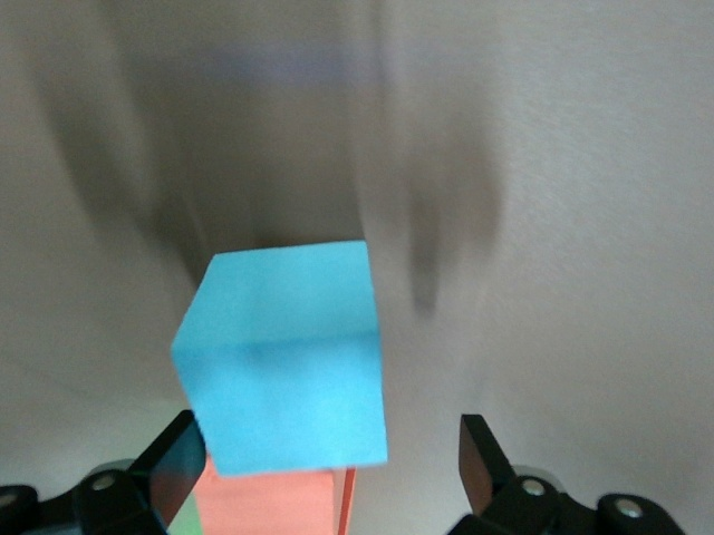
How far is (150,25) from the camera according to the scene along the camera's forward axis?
13.9 cm

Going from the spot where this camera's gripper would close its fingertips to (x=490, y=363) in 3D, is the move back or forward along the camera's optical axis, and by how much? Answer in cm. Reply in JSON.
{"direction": "forward", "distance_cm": 2.6}

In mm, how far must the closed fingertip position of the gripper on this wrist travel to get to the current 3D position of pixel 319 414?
41

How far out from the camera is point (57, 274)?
0.20m

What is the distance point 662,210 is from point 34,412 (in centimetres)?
33.7

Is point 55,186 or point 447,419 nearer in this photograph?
point 55,186

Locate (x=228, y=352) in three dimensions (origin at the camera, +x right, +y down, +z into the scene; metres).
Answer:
(-0.036, 0.022, 0.117)

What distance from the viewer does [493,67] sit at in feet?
0.43

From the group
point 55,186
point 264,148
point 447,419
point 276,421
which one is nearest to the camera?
point 276,421

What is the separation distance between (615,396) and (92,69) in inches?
9.62

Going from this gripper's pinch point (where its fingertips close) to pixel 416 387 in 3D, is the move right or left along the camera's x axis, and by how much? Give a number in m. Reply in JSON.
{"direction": "right", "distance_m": 0.037}

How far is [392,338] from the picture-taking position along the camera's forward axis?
7.49 inches

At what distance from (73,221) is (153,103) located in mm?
70

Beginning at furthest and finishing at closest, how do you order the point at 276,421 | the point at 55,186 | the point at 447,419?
1. the point at 447,419
2. the point at 55,186
3. the point at 276,421

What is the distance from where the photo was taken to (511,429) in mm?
209

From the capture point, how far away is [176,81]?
0.15m

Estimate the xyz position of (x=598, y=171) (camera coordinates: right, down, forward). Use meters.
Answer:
(0.079, -0.034, 0.143)

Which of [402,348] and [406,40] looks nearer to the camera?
[406,40]

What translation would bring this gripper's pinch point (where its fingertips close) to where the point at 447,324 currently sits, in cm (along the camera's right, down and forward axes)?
(4.7, -4.0, 1.8)

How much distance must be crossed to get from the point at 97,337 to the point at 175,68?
0.14 m

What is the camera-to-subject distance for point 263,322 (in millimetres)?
124

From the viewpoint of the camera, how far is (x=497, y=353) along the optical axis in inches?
7.35

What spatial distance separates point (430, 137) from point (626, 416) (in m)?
0.15

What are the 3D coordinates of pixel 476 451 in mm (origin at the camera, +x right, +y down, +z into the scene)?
(34, 53, 126)

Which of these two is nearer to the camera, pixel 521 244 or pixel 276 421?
pixel 276 421

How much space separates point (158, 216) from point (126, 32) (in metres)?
0.07

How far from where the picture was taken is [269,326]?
122 mm
